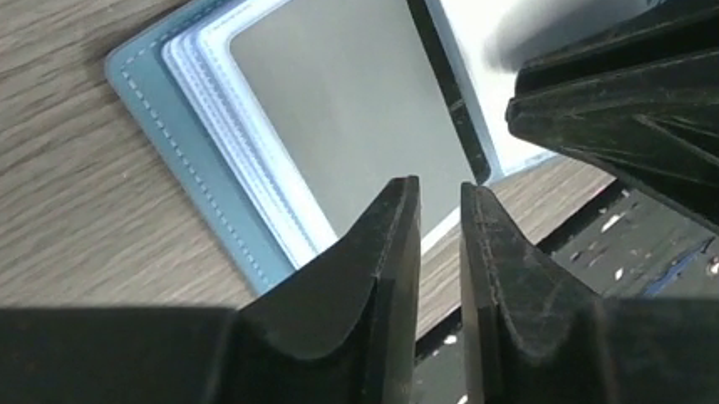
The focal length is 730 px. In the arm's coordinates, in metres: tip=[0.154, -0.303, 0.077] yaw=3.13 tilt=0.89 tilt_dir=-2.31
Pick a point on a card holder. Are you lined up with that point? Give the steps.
Card holder: at (248, 168)
Spot straight below the gripper: (311, 141)
Gap right in the image ≈ -0.016 m
Gap up in the image ≈ -0.004 m
Image right, in the arm's axes = (cos(yaw), sin(yaw)) = (cos(3.13), sin(3.13)) = (-1.000, 0.012)
Image up, in the arm's axes = (-sin(yaw), cos(yaw)) = (-0.012, -1.000)
Move = gap right * image right + gap up * image up = -0.016 * (-1.000, 0.012) + (-0.004) * (-0.012, -1.000) = (0.016, 0.004) m
Target = tip + move = (0.154, -0.303) + (0.016, 0.004) = (0.170, -0.299) m
Distance to move = sqrt(0.016^2 + 0.004^2) = 0.016 m
Lined up (within 0.02 m)? 0.016 < 0.02, so yes
